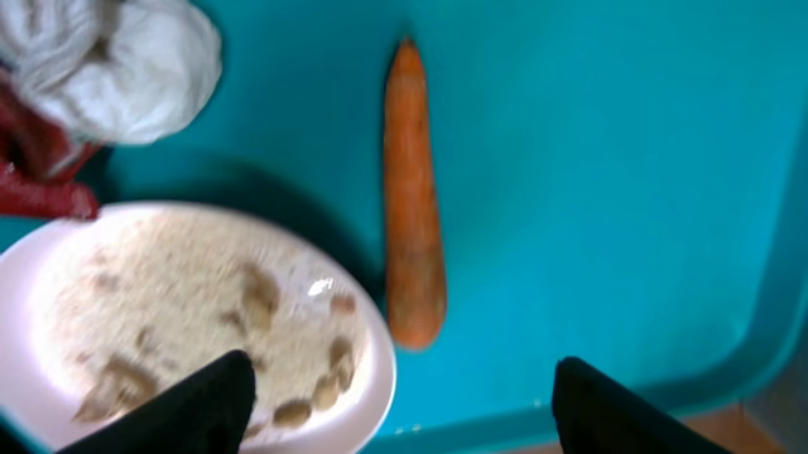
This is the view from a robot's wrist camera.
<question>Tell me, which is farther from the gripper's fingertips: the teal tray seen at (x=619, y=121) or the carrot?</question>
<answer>the teal tray</answer>
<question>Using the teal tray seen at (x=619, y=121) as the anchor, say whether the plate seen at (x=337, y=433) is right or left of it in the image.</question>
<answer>left</answer>
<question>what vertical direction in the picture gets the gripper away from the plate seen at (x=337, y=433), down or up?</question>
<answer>up</answer>
